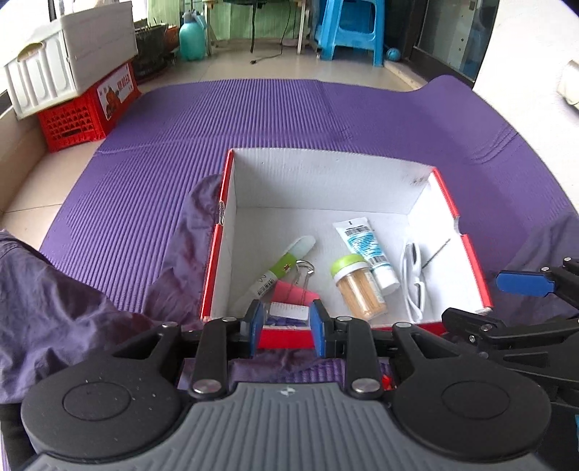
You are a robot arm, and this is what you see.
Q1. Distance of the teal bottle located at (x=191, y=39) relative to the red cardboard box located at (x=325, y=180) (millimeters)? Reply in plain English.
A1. 1178 millimeters or so.

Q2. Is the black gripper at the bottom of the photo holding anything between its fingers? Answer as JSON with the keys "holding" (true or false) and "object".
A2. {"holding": false, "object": null}

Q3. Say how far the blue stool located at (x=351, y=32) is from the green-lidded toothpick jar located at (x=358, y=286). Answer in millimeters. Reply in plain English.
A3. They're about 1284 millimeters apart.

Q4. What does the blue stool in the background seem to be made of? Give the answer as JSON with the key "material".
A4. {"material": "plastic"}

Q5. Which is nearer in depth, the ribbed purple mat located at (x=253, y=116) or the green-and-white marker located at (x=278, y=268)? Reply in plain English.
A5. I'd say the green-and-white marker.

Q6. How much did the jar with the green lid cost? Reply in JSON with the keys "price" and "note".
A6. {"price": null, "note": "The photo doesn't show what the jar cost, so I can't tell."}

